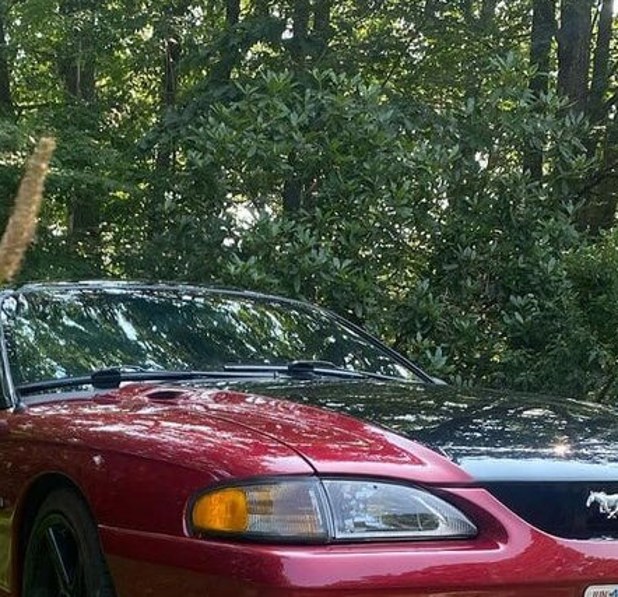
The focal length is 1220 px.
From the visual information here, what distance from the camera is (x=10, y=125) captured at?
1229 cm

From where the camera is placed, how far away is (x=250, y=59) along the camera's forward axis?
1251 cm

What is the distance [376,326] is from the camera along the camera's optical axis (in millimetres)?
8186

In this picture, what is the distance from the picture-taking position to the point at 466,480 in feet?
9.34

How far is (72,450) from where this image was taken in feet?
10.6

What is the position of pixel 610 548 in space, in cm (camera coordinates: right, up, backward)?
(71, -59, -289)

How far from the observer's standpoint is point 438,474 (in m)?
2.84

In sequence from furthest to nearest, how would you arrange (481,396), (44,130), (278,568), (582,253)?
(44,130) > (582,253) > (481,396) > (278,568)

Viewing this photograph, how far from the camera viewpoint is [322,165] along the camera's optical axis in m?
8.60

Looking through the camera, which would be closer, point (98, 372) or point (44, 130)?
point (98, 372)

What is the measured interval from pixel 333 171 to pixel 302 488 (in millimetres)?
5943

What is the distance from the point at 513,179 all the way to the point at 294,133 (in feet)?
5.07

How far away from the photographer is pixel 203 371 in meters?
3.97

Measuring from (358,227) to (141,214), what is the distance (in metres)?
4.28

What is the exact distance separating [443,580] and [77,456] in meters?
1.07

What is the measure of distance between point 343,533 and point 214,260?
20.6 ft

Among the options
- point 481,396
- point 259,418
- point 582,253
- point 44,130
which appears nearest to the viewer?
point 259,418

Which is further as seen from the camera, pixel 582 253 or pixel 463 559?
pixel 582 253

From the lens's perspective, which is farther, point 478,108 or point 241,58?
point 241,58

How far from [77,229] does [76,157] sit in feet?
2.80

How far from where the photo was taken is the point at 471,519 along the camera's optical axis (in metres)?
2.81

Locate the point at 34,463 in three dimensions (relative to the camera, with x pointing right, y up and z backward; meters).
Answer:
(-0.78, -0.47, -3.41)

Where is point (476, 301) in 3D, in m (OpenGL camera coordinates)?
(1.16, -0.02, -8.54)
